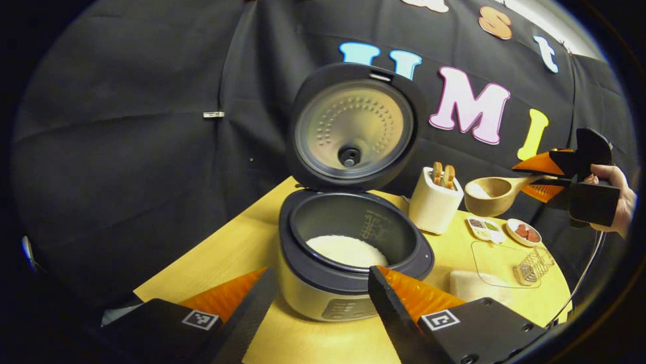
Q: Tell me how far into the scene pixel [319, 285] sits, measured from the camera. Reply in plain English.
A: Pixel [319, 285] has a depth from the camera of 8.1 in.
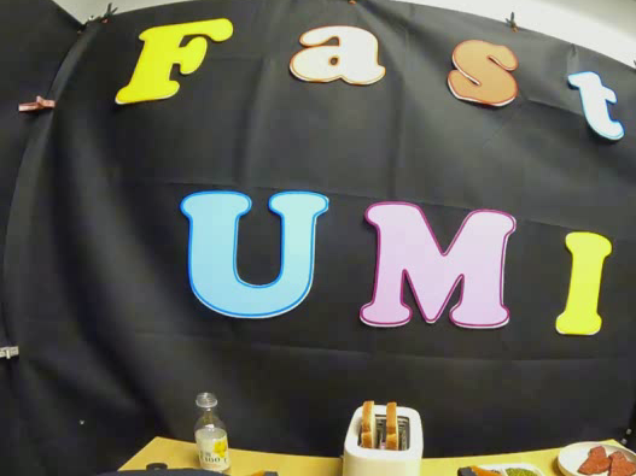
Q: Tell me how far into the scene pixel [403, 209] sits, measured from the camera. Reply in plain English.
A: Pixel [403, 209] has a depth from the camera of 33.1 in.
